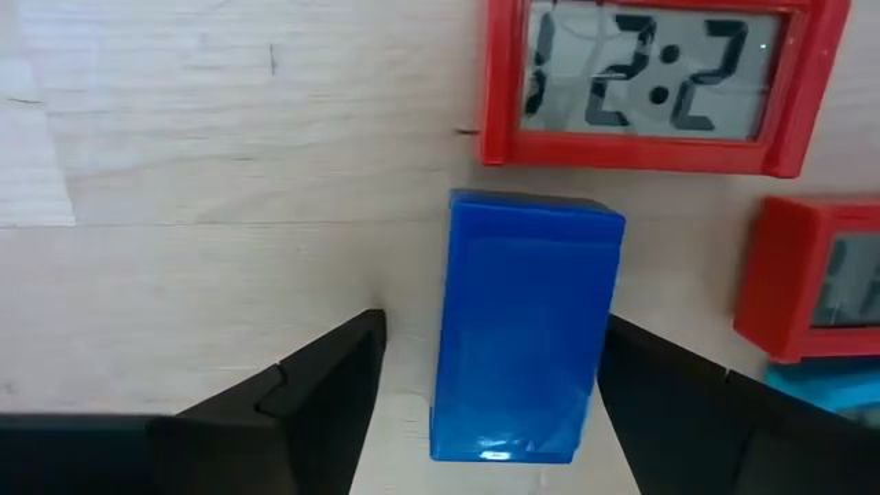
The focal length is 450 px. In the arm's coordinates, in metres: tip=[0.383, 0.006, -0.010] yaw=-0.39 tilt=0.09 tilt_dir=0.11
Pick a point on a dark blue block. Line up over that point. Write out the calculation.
Dark blue block: at (532, 245)
Where the gripper would land: (485, 329)
Gap right in the picture ≈ 0.005 m
Gap up in the picture ≈ 0.028 m
Picture right, in the arm's axes = (cos(yaw), sin(yaw)) = (cos(-0.39), sin(-0.39)) = (0.925, -0.380)
Picture up, in the arm's axes = (-sin(yaw), cos(yaw)) = (0.380, 0.925)
Move = gap right * picture right + gap up * picture up = 0.005 * (0.925, -0.380) + 0.028 * (0.380, 0.925) = (0.015, 0.024) m
Goal = tip + move = (0.383, 0.006) + (0.015, 0.024) = (0.398, 0.030) m
Distance to move = sqrt(0.015^2 + 0.024^2) = 0.028 m
Already lined up (within 0.02 m)? 0.028 >= 0.02, so no
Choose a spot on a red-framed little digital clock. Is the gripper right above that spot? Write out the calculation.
Red-framed little digital clock: at (662, 84)
Where the gripper would land: (485, 329)
Gap right in the picture ≈ 0.030 m
Gap up in the picture ≈ 0.056 m
Picture right, in the arm's axes = (cos(yaw), sin(yaw)) = (cos(-0.39), sin(-0.39)) = (0.925, -0.380)
Picture up, in the arm's axes = (-sin(yaw), cos(yaw)) = (0.380, 0.925)
Move = gap right * picture right + gap up * picture up = 0.030 * (0.925, -0.380) + 0.056 * (0.380, 0.925) = (0.049, 0.040) m
Goal = tip + move = (0.383, 0.006) + (0.049, 0.040) = (0.432, 0.046) m
Distance to move = sqrt(0.049^2 + 0.040^2) = 0.063 m
Lined up (within 0.02 m)? 0.063 >= 0.02, so no
